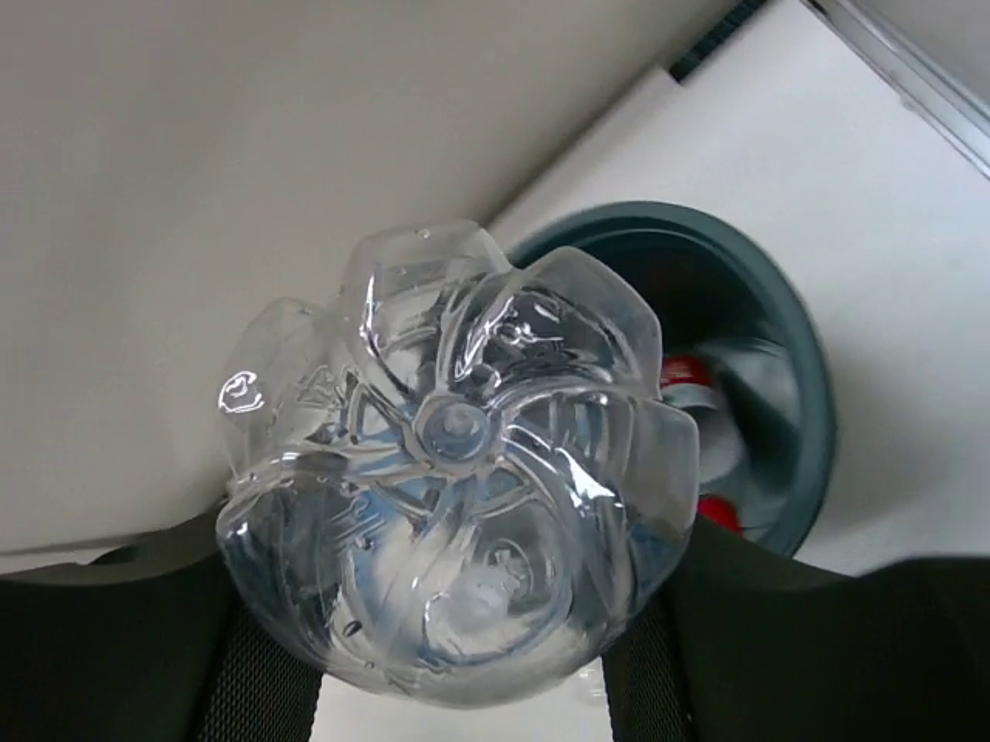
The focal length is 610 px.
Operator: How far must I translate sideways so my jaws align with the bin @ [808, 388]? Tell me briefly.
Robot: Something like 13.8 cm right.
Operator: Looking at this frame, should the TCP go left to align with the red-labelled bottle @ [695, 379]?
Robot: no
Operator: Along the gripper's pointing direction, how far is the fingertip plane from the bin @ [808, 388]? Tell me briefly.
Robot: 7.8 cm from the fingertips.
